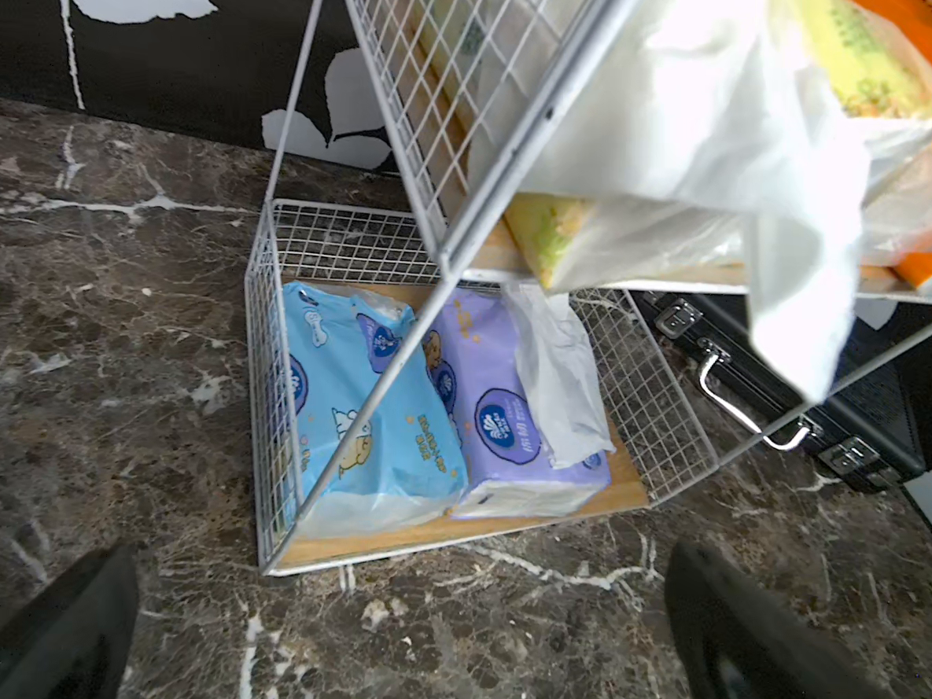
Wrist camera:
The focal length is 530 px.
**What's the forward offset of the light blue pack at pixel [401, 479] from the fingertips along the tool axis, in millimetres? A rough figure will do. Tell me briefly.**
About 147 mm, forward only.

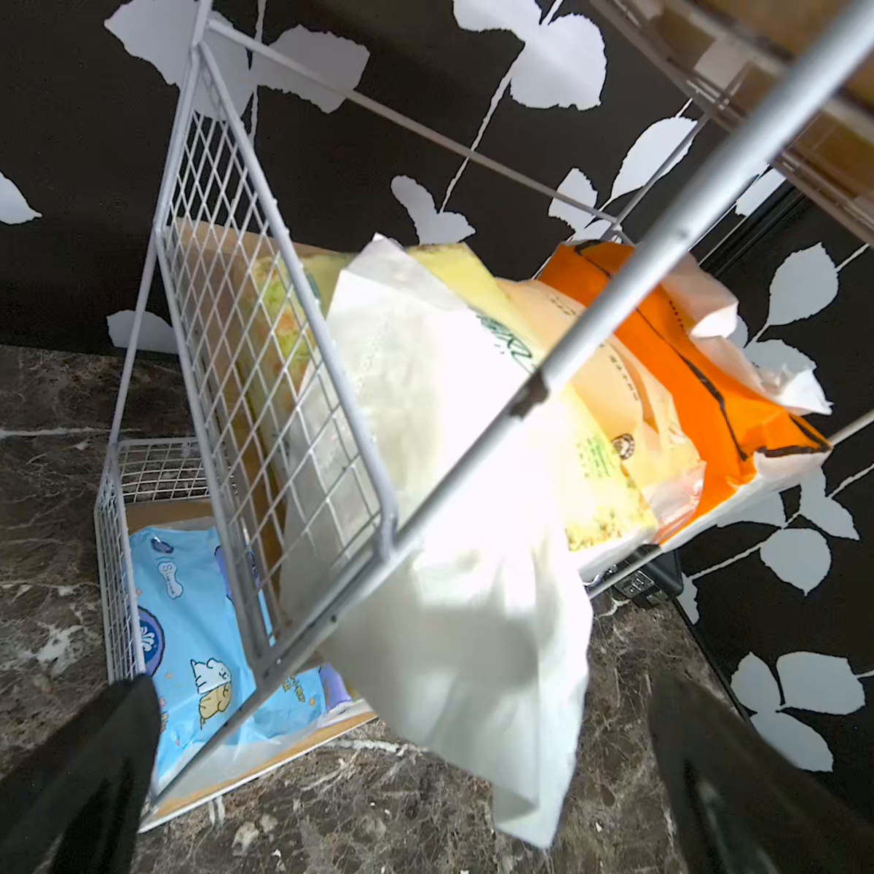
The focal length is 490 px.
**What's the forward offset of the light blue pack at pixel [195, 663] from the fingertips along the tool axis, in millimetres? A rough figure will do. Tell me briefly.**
About 136 mm, forward only.

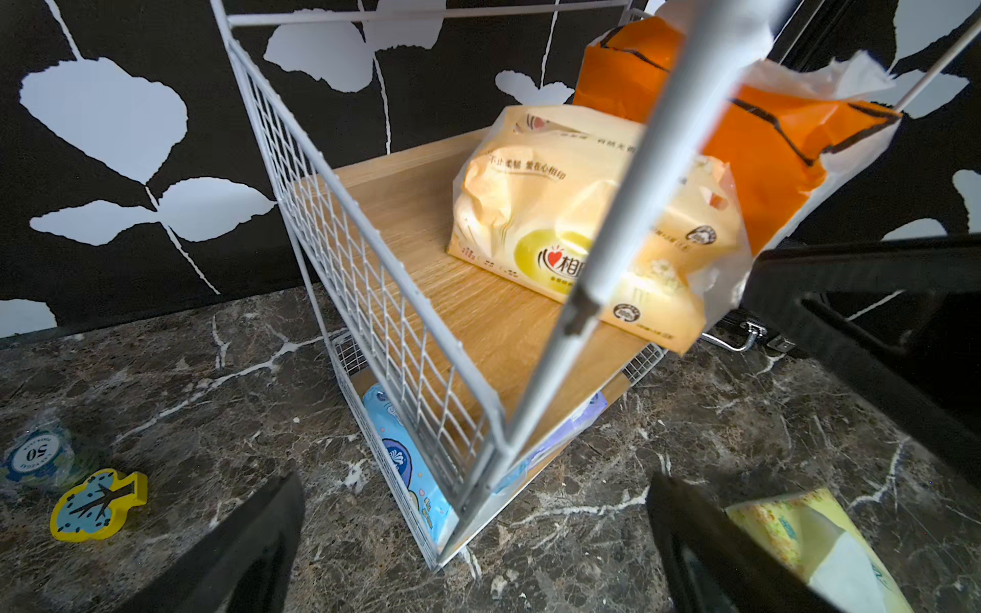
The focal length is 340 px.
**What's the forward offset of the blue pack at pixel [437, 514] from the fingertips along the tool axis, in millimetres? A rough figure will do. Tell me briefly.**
About 115 mm, forward only.

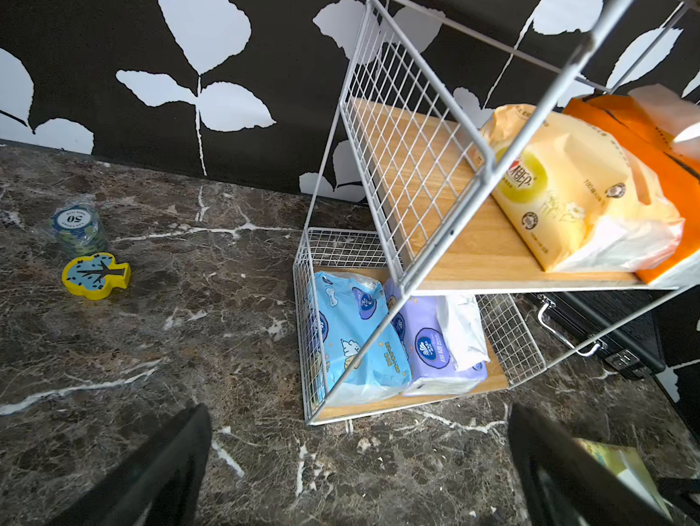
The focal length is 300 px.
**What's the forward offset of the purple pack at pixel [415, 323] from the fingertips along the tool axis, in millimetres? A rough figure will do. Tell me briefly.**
About 219 mm, forward only.

